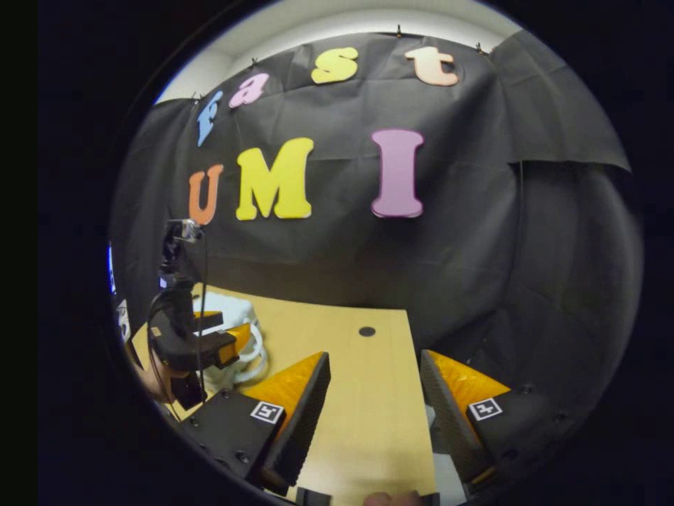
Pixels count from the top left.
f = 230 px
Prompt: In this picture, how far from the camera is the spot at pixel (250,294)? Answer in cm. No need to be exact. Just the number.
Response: 95

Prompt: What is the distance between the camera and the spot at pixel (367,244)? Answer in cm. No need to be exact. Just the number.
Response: 78

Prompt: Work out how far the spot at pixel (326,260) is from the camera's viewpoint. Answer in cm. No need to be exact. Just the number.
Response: 84

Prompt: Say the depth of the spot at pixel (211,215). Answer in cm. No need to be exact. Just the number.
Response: 89

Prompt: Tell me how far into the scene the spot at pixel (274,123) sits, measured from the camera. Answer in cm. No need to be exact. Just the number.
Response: 75

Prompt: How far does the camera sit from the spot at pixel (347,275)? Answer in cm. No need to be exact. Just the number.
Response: 83

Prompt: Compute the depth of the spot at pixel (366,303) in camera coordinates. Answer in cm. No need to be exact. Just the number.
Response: 85

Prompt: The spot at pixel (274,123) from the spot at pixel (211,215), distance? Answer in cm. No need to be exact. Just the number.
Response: 50

